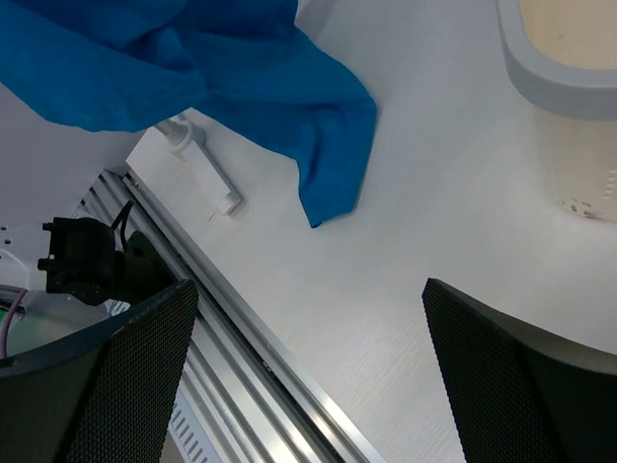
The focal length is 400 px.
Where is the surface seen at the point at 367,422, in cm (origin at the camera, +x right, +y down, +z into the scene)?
(5.2, 16.8, 34.5)

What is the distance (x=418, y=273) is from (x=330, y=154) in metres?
0.159

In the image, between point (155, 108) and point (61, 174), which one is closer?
point (155, 108)

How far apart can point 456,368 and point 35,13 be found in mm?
313

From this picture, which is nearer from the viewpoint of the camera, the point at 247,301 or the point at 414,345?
the point at 414,345

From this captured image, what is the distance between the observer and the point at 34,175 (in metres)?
0.672

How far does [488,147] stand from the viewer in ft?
1.218

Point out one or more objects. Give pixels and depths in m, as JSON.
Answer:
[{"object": "cream basket", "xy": [562, 84], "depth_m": 0.163}]

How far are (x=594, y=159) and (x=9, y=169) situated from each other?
77.4cm

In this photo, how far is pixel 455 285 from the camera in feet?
1.133

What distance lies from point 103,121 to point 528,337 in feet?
0.993

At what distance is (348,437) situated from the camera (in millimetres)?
350

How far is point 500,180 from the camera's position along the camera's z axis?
35.5 centimetres

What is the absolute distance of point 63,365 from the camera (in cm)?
7.2

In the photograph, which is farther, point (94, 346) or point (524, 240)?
point (524, 240)

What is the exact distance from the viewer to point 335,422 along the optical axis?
1.179ft

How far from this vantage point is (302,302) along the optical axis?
1.380 feet

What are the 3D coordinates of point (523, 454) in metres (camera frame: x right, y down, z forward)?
(0.044, 0.045, 0.079)
